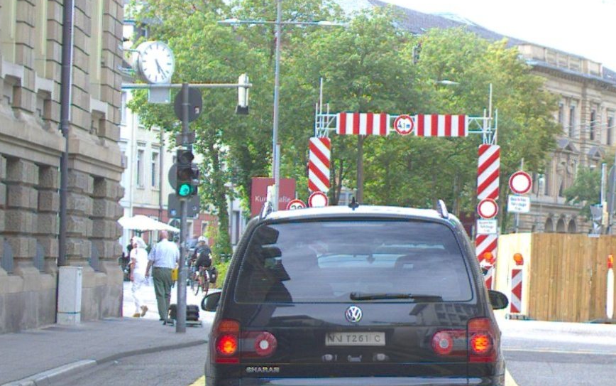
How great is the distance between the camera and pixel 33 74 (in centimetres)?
3687

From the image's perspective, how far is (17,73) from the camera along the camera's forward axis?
35.8m

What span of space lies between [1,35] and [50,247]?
4766 millimetres

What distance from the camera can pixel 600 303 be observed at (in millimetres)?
55118

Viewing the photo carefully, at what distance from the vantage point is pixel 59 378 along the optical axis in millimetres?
26710

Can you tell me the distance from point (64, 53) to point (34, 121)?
17.8 feet

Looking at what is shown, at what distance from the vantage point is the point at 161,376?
28.1 meters

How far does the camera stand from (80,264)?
42.1m

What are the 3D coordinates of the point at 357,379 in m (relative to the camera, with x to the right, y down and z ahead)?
(0.27, 1.03, 13.47)

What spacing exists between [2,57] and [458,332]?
69.7 feet

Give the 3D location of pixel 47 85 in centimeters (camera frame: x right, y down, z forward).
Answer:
(-411, -168, 3850)

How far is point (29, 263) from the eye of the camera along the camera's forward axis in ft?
123

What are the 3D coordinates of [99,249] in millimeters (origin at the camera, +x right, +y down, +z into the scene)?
(-3672, 994, 42748)

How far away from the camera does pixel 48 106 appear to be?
1519 inches

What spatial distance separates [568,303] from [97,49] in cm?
1665

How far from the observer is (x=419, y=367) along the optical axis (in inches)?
531
